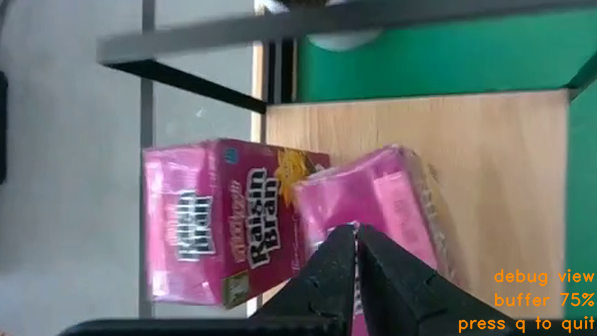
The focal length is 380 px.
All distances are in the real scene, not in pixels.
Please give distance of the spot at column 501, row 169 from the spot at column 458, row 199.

Estimated: 30 millimeters.

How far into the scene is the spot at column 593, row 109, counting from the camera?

About 226 millimeters from the camera.

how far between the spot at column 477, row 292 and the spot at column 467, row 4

177 millimeters or so.

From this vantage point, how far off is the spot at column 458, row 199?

Approximately 222 millimeters.

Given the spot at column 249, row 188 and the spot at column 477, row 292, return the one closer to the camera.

The spot at column 249, row 188 is closest.

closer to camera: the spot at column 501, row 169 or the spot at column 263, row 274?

The spot at column 263, row 274 sits closer.

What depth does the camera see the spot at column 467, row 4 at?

About 100 millimeters.

